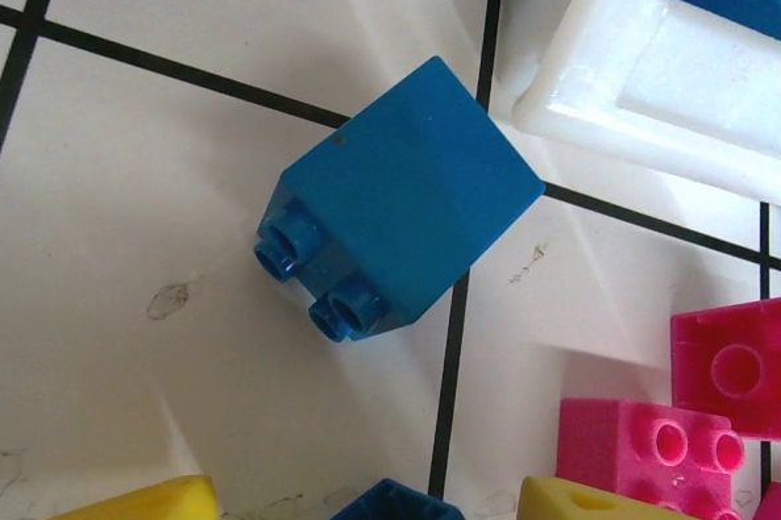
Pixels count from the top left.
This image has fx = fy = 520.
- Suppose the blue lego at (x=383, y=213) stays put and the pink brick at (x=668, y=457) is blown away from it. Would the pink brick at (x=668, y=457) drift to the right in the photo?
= yes
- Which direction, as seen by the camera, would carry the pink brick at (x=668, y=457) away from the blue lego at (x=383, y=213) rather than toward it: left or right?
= right
